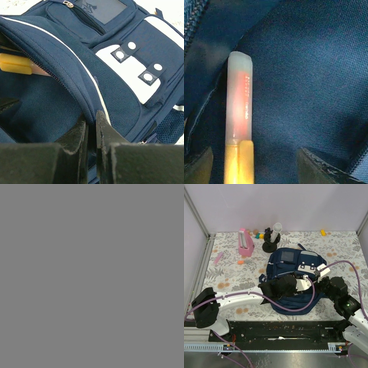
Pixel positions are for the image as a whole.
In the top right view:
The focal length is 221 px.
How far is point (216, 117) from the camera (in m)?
0.176
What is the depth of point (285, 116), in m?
0.163
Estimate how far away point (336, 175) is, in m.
0.094
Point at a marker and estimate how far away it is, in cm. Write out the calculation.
Pixel: (239, 123)
Edges: (225, 125), (251, 125)
Apparent size = 251 - 225 = 26 px
Actual size ≈ 1.9 cm
Depth = focal length * actual size / apparent size = 221 * 1.9 / 26 = 16.1 cm
